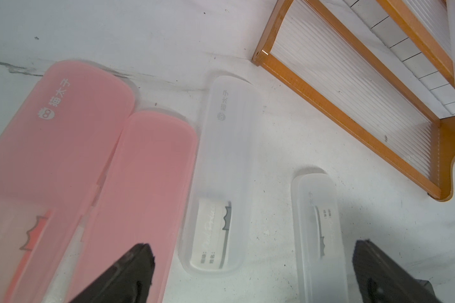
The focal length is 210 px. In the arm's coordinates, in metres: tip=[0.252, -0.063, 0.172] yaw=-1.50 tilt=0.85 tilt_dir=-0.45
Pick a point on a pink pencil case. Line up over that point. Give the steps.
Pink pencil case: pixel (138, 211)
Going straight down, the gripper lands at: (174, 214)
Error right in the picture ≈ -0.034 m
Error up in the picture ≈ 0.004 m
Picture right, in the arm's axes = (cos(yaw), sin(yaw)) = (cos(-1.50), sin(-1.50)) = (0.071, -0.997)
Picture up, in the arm's axes = (-sin(yaw), cos(yaw)) = (0.997, 0.071)
Move = error right * picture right + error up * picture up = -0.034 * (0.071, -0.997) + 0.004 * (0.997, 0.071) = (0.002, 0.034) m
New position = tip + move = (0.252, -0.063) + (0.002, 0.034) = (0.254, -0.029) m
Distance to move = sqrt(0.002^2 + 0.034^2) = 0.034 m
Lined up before the move (within 0.02 m)? 0.034 >= 0.02, so no
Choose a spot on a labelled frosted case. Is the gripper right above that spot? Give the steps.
Labelled frosted case: pixel (216, 223)
Going straight down, the gripper lands at: (174, 214)
Error right in the picture ≈ 0.049 m
Error up in the picture ≈ -0.013 m
Picture right, in the arm's axes = (cos(yaw), sin(yaw)) = (cos(-1.50), sin(-1.50)) = (0.071, -0.997)
Picture up, in the arm's axes = (-sin(yaw), cos(yaw)) = (0.997, 0.071)
Move = error right * picture right + error up * picture up = 0.049 * (0.071, -0.997) + (-0.013) * (0.997, 0.071) = (-0.009, -0.050) m
New position = tip + move = (0.252, -0.063) + (-0.009, -0.050) = (0.243, -0.113) m
Distance to move = sqrt((-0.009)^2 + (-0.050)^2) = 0.051 m
Lined up (within 0.02 m)? 0.051 >= 0.02, so no
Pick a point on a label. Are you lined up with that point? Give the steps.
Label: pixel (210, 244)
Going straight down, the gripper lands at: (174, 214)
Error right in the picture ≈ 0.043 m
Error up in the picture ≈ -0.033 m
Picture right, in the arm's axes = (cos(yaw), sin(yaw)) = (cos(-1.50), sin(-1.50)) = (0.071, -0.997)
Picture up, in the arm's axes = (-sin(yaw), cos(yaw)) = (0.997, 0.071)
Move = error right * picture right + error up * picture up = 0.043 * (0.071, -0.997) + (-0.033) * (0.997, 0.071) = (-0.030, -0.045) m
New position = tip + move = (0.252, -0.063) + (-0.030, -0.045) = (0.222, -0.108) m
Distance to move = sqrt((-0.030)^2 + (-0.045)^2) = 0.054 m
Lined up (within 0.02 m)? 0.054 >= 0.02, so no
